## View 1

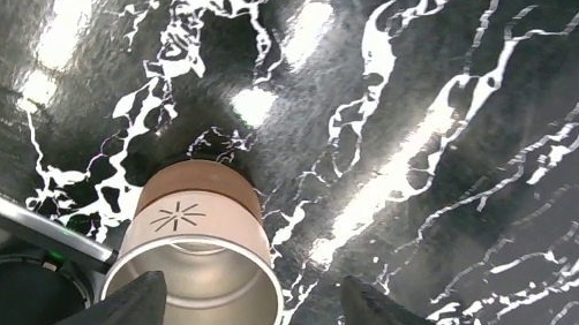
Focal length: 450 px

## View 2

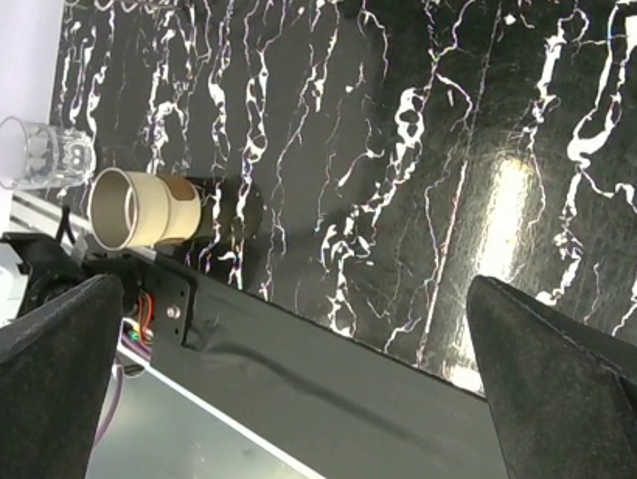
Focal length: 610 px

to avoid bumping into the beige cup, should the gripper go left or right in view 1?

right

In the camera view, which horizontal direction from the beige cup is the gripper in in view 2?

right

